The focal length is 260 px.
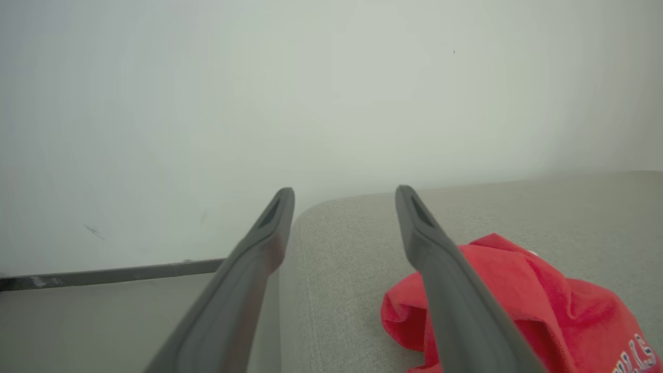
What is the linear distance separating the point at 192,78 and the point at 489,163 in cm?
75.3

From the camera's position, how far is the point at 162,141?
555 mm

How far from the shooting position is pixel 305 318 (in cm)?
29.4

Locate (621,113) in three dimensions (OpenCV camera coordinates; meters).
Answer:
(0.812, -0.261, 0.689)

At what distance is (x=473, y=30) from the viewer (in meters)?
0.522

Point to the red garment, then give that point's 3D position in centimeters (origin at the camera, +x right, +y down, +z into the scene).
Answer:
[522,306], at (11.1, 5.9, 14.9)

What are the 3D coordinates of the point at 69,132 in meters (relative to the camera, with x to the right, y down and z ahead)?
(-0.555, -0.154, 0.512)

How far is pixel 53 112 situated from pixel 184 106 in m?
0.260

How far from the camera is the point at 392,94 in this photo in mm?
573

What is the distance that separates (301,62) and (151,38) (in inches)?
10.87

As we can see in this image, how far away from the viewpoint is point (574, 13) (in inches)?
20.72

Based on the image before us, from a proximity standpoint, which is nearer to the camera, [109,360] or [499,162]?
[109,360]

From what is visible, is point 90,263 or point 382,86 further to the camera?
point 90,263

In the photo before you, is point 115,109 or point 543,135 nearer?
point 115,109

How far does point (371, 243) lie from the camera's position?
348 mm

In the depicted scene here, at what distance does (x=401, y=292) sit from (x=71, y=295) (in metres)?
0.926

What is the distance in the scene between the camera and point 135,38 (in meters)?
0.453

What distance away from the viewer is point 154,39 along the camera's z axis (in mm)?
458
